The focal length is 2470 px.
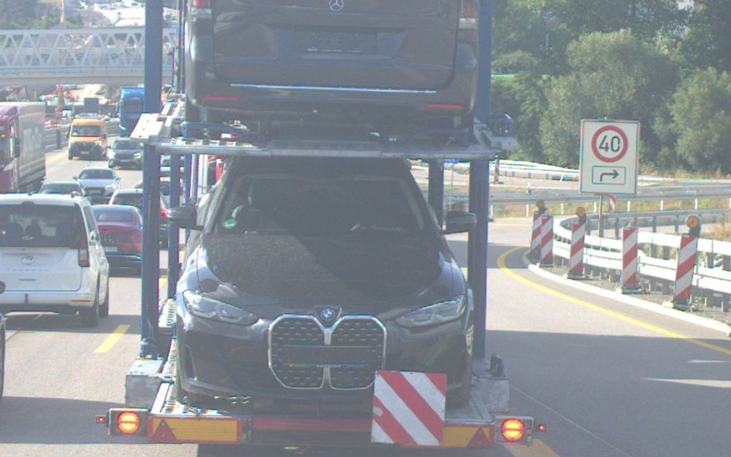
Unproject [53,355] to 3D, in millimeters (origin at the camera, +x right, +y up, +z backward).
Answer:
(-3446, -1392, -27229)

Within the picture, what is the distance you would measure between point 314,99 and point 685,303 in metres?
25.3

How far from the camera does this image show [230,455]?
1660cm

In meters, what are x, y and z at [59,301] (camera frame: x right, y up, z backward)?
(-4.06, -0.96, -32.67)

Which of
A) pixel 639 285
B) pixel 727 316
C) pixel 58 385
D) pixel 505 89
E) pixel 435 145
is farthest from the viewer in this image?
pixel 639 285

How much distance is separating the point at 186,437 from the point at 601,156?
39064mm

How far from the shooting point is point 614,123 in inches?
2106

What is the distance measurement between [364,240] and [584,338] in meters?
16.9

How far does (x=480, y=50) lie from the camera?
15.0 metres

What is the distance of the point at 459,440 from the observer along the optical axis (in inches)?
569

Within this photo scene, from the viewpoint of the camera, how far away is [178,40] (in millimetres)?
17941

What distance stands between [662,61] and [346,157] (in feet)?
127

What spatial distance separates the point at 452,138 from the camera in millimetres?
16022

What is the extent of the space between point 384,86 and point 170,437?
2523 mm

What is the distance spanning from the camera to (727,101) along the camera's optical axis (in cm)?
5285

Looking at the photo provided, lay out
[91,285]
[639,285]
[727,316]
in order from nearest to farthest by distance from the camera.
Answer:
[91,285], [727,316], [639,285]

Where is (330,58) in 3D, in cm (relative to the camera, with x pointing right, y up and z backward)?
(-21, 103, -1509)

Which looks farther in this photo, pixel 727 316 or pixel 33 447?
pixel 727 316

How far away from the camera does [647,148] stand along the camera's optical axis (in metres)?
53.5

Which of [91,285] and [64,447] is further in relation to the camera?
[91,285]

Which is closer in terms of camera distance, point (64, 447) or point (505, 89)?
point (64, 447)

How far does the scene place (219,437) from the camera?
14.6 meters

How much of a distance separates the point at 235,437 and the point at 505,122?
4347 millimetres
